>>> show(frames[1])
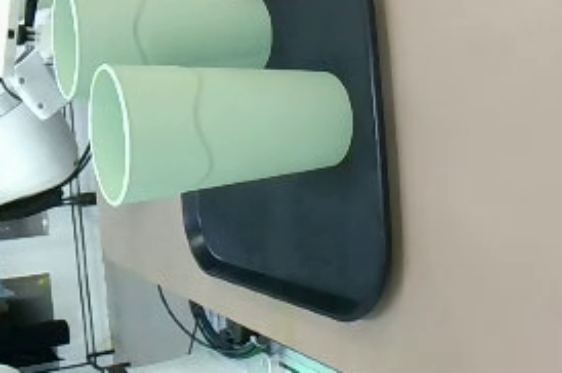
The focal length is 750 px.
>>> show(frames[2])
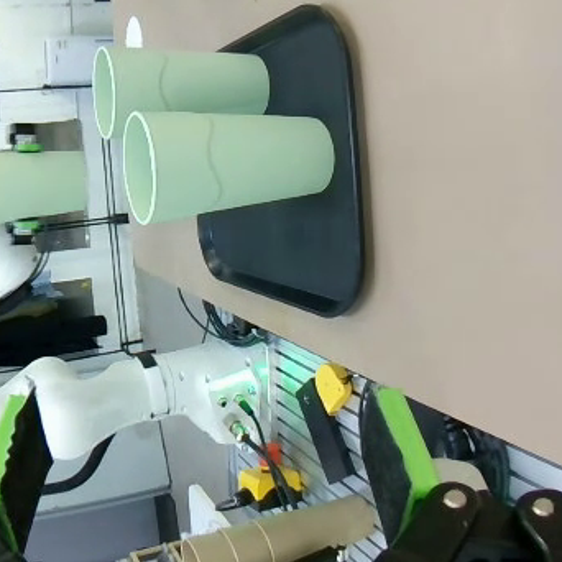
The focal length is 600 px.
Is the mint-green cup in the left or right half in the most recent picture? left
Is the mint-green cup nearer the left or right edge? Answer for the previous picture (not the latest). left
